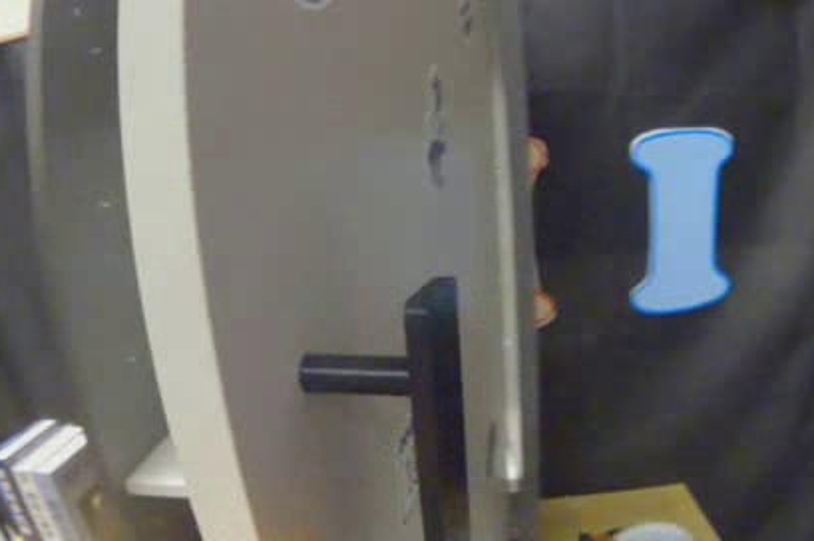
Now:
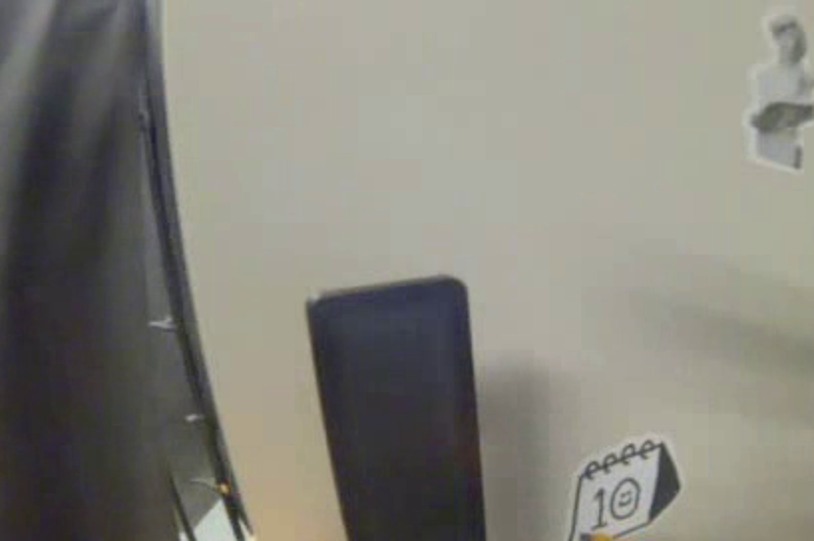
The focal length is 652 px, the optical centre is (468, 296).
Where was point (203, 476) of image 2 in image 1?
out of view
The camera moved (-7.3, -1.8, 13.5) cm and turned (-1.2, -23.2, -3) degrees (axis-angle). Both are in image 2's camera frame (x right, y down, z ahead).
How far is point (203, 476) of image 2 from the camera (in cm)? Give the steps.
In image 1: out of view, so can't triangulate
Depth by eye ≈ 95.0 cm
